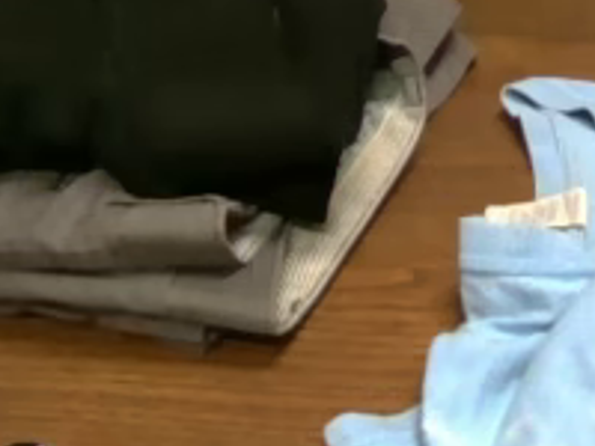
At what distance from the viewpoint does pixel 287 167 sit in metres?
0.379

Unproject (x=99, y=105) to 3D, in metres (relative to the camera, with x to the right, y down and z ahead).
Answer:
(-0.072, -0.045, 0.392)

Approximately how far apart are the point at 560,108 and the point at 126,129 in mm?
229

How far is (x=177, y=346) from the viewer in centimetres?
38.7

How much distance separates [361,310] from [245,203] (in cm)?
6.1

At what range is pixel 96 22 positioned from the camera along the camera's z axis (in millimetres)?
413

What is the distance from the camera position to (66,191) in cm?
39.4

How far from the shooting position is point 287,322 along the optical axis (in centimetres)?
37.4

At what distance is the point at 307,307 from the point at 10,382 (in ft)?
0.351

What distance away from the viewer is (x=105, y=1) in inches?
16.49

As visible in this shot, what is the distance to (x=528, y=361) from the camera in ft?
1.082

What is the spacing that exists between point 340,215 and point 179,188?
0.234ft

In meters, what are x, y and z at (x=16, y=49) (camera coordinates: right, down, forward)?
(-0.108, -0.070, 0.416)

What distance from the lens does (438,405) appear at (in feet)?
1.045

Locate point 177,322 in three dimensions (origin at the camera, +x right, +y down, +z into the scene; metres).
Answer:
(-0.041, 0.036, 0.376)

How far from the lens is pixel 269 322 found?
1.184 ft

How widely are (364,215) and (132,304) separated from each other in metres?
0.106
